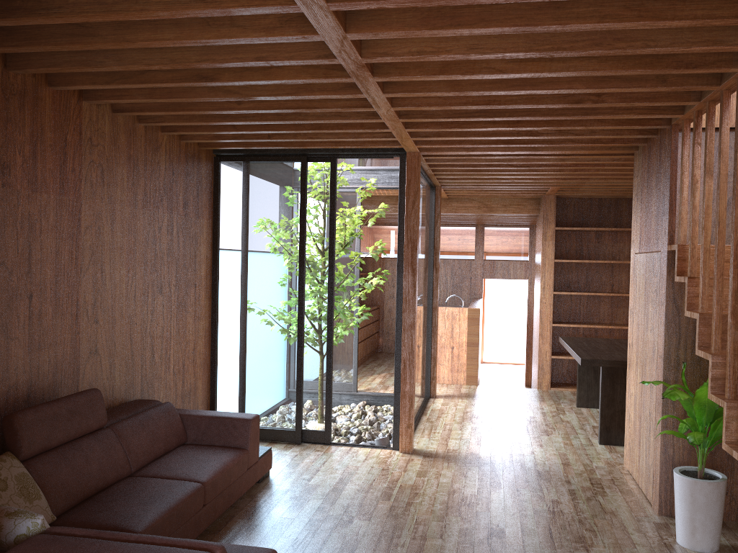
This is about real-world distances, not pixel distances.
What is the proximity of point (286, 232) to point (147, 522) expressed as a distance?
2.70 m

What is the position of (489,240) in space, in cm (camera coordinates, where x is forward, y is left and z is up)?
(1014, -175, 62)

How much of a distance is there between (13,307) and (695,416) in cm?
343

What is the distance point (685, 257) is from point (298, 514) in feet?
8.54

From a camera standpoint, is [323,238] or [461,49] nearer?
[461,49]

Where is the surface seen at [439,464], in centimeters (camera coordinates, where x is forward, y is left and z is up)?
(462, -44, -134)

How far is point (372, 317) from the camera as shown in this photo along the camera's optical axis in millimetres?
9725

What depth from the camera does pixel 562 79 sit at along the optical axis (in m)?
3.05

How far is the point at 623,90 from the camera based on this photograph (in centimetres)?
302

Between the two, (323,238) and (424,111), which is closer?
(424,111)

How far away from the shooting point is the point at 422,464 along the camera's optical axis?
461 cm

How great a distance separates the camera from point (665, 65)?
270cm

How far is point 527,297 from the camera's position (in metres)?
10.0

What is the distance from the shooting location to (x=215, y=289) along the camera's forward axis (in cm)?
514

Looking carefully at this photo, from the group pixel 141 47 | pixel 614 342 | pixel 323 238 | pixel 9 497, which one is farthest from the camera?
pixel 614 342

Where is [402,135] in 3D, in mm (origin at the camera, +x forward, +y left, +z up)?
(4191, -151, 953)

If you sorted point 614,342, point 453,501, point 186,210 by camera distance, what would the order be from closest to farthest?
point 453,501 < point 186,210 < point 614,342

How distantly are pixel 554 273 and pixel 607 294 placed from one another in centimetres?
72

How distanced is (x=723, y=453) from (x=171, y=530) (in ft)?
9.99

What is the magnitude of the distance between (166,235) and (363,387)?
3653mm

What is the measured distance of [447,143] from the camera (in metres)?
4.53

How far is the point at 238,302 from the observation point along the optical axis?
513cm

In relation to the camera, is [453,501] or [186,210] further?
[186,210]
